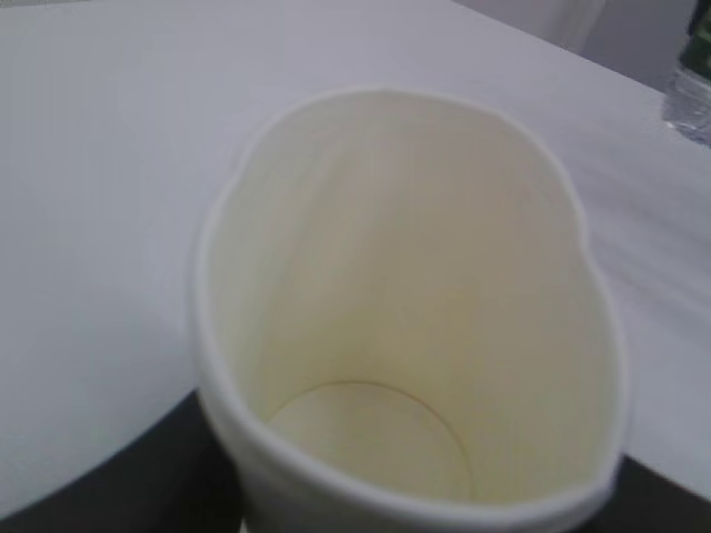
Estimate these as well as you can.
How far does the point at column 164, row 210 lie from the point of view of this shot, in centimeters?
23.6 centimeters
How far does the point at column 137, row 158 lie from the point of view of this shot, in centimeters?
25.9 centimeters
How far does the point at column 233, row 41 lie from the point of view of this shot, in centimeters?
39.5 centimeters
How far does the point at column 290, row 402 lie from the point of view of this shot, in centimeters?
16.0 centimeters
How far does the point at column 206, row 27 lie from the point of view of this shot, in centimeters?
40.2 centimeters
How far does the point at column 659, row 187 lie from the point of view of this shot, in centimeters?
38.8 centimeters
